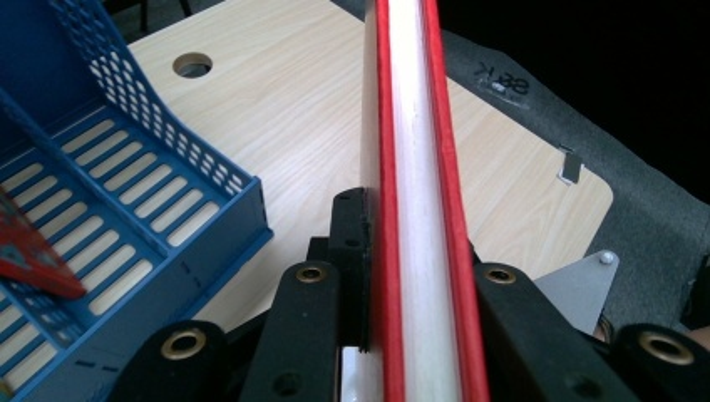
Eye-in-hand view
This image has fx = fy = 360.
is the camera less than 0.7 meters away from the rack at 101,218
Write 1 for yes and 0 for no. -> 1
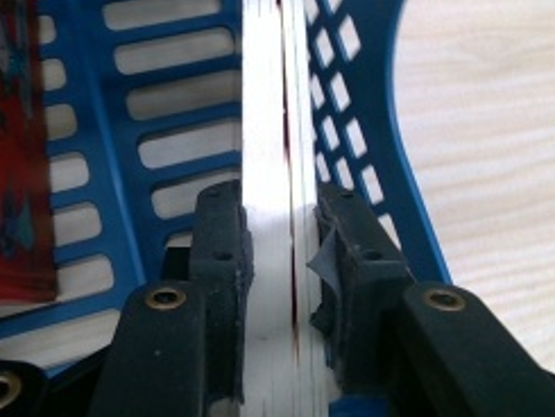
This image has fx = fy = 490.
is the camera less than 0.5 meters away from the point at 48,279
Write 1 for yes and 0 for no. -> 1
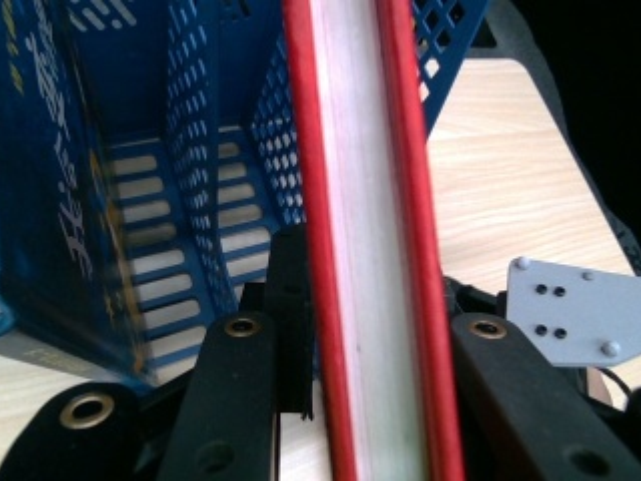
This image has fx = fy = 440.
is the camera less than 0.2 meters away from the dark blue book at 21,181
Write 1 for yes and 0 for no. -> 1
